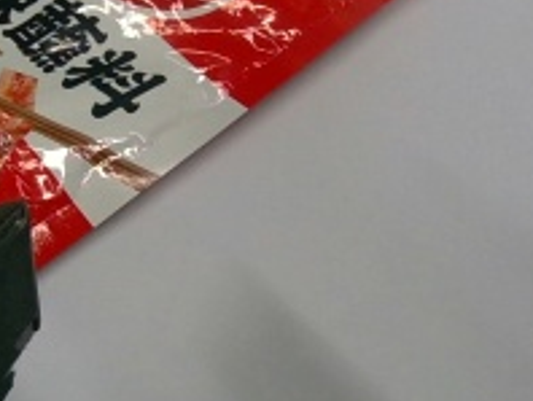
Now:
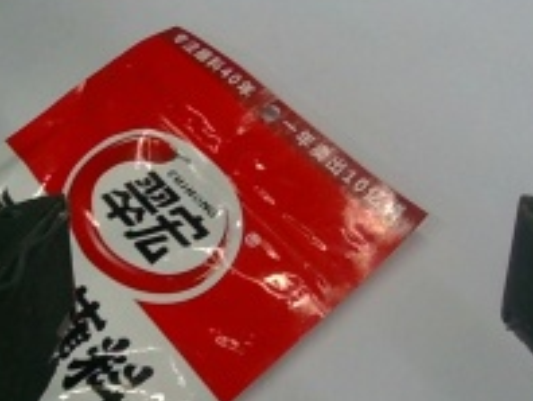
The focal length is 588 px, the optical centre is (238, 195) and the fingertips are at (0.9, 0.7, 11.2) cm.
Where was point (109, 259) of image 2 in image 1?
out of view
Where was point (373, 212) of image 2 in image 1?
out of view
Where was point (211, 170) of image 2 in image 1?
out of view
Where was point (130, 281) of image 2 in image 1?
out of view
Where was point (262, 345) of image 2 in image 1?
[281, 57]
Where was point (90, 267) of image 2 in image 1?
out of view
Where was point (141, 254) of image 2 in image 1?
out of view
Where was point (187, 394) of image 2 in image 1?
[203, 99]
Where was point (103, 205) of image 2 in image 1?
out of view
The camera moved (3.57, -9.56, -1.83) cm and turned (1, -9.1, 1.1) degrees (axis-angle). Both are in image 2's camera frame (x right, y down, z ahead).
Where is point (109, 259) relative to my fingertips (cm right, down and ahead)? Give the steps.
In image 1: out of view, so can't triangulate
Estimated depth ≈ 22.8 cm
Right of the camera = (x − centre x) × depth ÷ focal length = (109 − 238) × 22.8 ÷ 588 = -5.0 cm
Down from the camera = (y − centre y) × depth ÷ focal length = (259 − 195) × 22.8 ÷ 588 = 2.5 cm
From the fingertips = (right, down, depth) − fingertips = (-5.0, 2.5, 22.8) − (0.9, 0.7, 11.2) = (-5.9, 1.8, 11.6) cm
Is that point where the fingertips would close? no
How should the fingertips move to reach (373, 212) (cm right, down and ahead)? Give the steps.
In image 1: out of view, so can't triangulate
Estimated depth ≈ 22.5 cm
Right of the camera = (x − centre x) × depth ÷ focal length = (373 − 238) × 22.5 ÷ 588 = 5.2 cm
Down from the camera = (y − centre y) × depth ÷ focal length = (212 − 195) × 22.5 ÷ 588 = 0.7 cm
From the fingertips = (right, down, depth) − fingertips = (5.2, 0.7, 22.5) − (0.9, 0.7, 11.2) = (4.3, 0.0, 11.3) cm
Is that point where the fingertips would close? no
